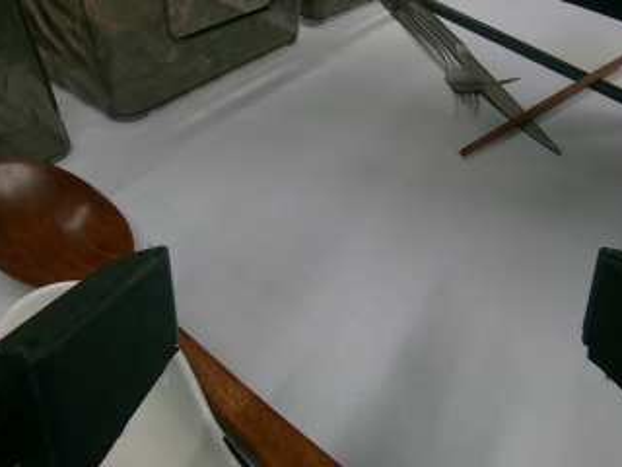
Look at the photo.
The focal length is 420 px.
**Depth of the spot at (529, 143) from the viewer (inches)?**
10.1 in

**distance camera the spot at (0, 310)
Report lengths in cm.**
14.7 cm

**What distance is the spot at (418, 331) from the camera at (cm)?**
16.0 cm

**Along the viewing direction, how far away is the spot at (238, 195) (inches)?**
7.7 in

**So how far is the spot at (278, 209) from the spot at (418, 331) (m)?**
0.081 m

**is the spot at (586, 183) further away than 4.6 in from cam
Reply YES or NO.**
YES

